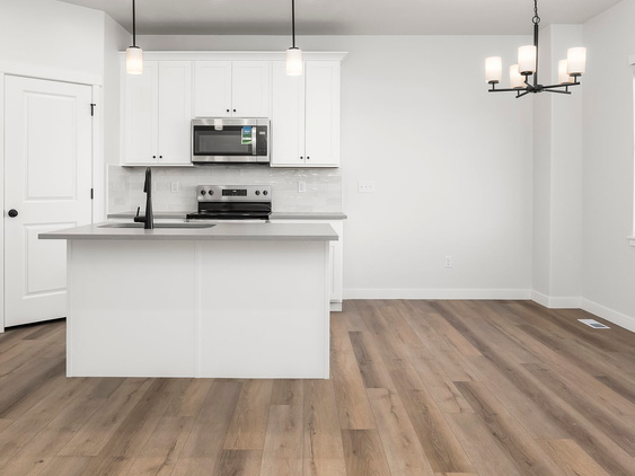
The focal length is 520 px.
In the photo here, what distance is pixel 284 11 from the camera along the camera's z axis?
4.54 m

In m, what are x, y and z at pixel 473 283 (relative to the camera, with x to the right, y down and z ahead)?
(1.62, 0.45, 5.41)

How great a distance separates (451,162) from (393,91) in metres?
0.96

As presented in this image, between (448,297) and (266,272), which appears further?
(448,297)

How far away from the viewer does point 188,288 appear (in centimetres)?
320

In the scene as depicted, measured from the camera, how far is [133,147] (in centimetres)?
509

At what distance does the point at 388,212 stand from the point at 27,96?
343cm

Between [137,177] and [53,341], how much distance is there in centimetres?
189

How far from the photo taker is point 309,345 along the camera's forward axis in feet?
10.6

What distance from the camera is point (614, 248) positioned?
4.46 m

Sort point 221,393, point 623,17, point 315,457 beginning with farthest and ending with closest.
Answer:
point 623,17 → point 221,393 → point 315,457

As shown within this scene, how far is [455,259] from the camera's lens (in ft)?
17.7

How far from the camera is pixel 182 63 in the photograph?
498 centimetres

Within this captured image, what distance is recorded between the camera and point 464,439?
2.46m

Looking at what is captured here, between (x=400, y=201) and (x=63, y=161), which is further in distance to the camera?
(x=400, y=201)

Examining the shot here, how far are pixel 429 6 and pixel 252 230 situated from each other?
2634 millimetres

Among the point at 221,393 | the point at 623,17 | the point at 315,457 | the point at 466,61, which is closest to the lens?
the point at 315,457

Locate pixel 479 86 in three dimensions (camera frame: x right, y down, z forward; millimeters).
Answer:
(1695, -1589, 5242)

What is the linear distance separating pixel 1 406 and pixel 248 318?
4.41ft

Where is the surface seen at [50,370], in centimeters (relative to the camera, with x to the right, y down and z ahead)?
(-167, 81, 340)

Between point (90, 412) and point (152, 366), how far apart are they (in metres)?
0.52

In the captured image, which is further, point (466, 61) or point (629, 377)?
point (466, 61)

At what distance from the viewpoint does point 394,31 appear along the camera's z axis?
5.05 m
